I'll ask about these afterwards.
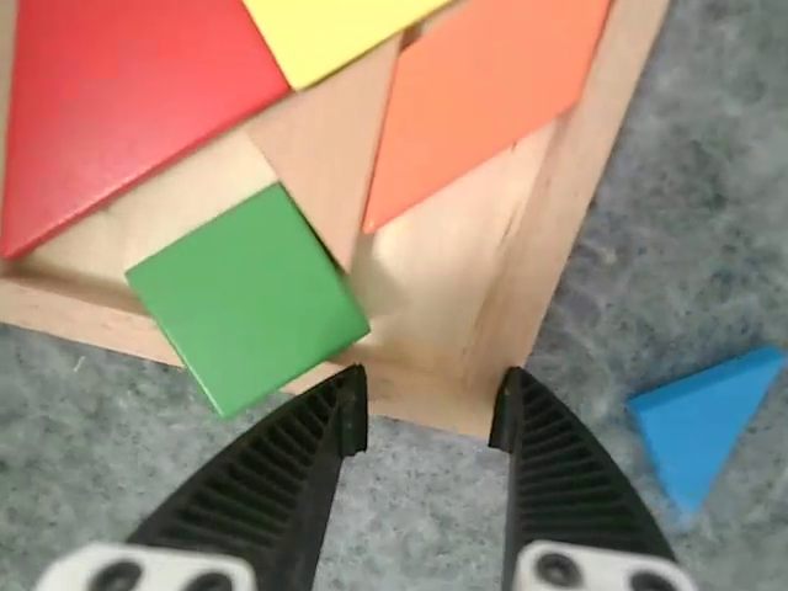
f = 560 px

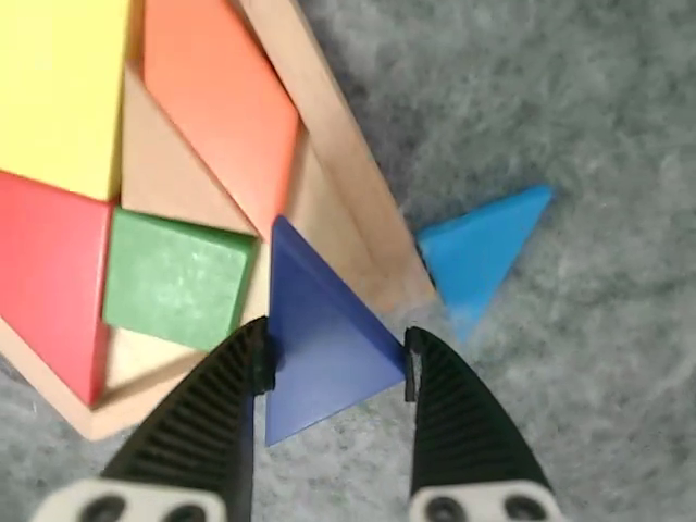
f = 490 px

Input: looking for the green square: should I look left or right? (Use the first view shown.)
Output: left
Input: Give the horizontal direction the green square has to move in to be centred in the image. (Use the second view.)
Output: right
